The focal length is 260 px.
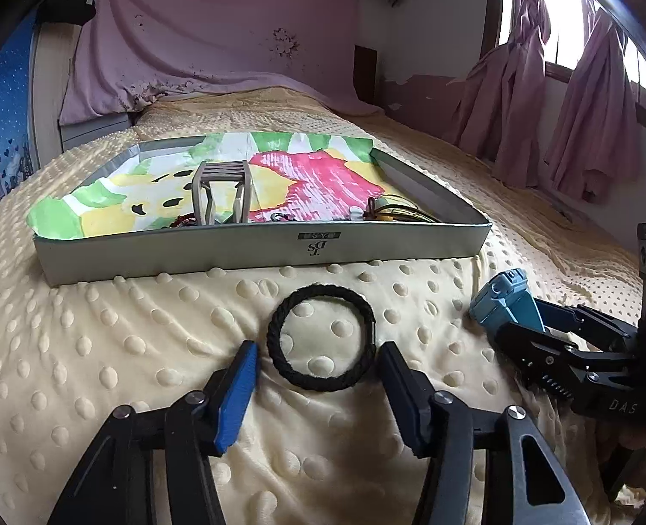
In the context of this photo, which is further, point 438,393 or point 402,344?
point 402,344

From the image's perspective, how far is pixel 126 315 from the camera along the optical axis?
0.323 ft

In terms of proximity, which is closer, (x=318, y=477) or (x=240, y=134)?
(x=318, y=477)

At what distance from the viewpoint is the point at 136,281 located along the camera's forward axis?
11.4 centimetres

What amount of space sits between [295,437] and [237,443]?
0.070ft

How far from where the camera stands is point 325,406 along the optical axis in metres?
0.092

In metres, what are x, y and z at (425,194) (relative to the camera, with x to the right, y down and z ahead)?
(0.116, -0.079, 0.277)

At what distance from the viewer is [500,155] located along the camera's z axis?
69.9cm

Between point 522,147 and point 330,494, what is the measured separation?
3.395ft

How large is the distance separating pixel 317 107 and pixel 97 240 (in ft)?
3.566

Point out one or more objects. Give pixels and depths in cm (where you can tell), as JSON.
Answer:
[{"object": "grey tray", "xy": [264, 249], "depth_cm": 13.4}, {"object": "black braided hair ring", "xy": [321, 337]}]

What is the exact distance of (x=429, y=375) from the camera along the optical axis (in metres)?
0.106

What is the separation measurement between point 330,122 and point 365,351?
2.366ft

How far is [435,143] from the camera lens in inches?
37.88

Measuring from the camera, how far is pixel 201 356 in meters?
0.097

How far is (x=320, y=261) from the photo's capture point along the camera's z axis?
15.1 centimetres

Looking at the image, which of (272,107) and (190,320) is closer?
(190,320)

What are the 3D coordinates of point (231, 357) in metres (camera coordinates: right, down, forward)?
(-0.038, 0.039, 0.100)
